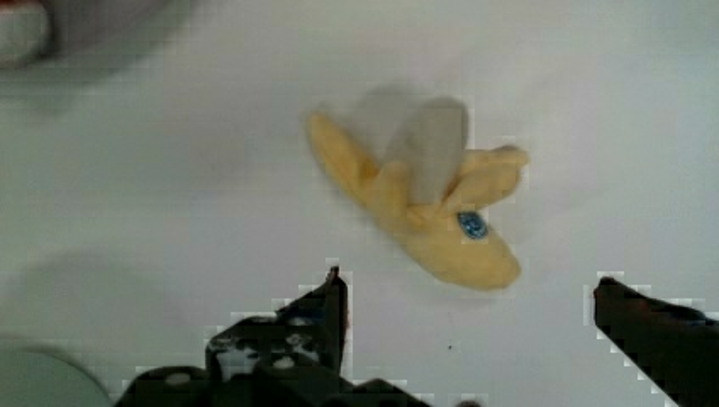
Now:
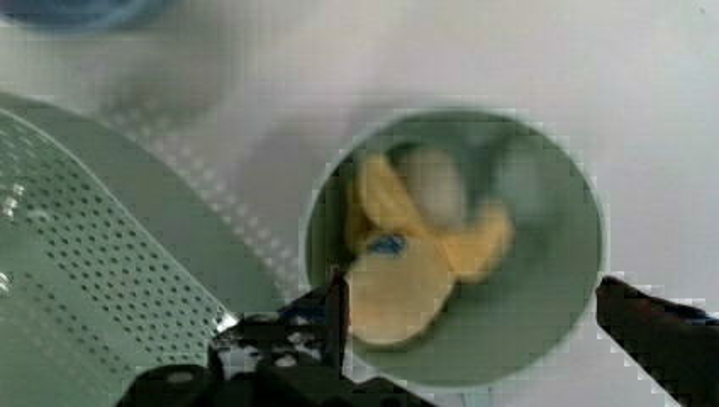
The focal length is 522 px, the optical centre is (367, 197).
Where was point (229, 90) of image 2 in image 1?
out of view
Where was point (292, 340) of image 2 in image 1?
on the gripper
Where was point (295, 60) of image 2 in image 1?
out of view
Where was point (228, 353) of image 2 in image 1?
on the gripper
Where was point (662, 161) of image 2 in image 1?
out of view
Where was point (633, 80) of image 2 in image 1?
out of view
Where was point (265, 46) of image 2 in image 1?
out of view
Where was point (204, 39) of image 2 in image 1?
out of view
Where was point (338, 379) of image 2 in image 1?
on the gripper
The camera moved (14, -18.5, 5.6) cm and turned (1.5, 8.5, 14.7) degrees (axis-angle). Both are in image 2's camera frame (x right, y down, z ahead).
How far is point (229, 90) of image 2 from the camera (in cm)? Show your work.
In image 1: out of view, so can't triangulate
Depth ≈ 30.2 cm
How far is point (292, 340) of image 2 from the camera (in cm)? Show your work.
In image 1: it moves with the camera, so can't triangulate
Depth ≈ 11.1 cm
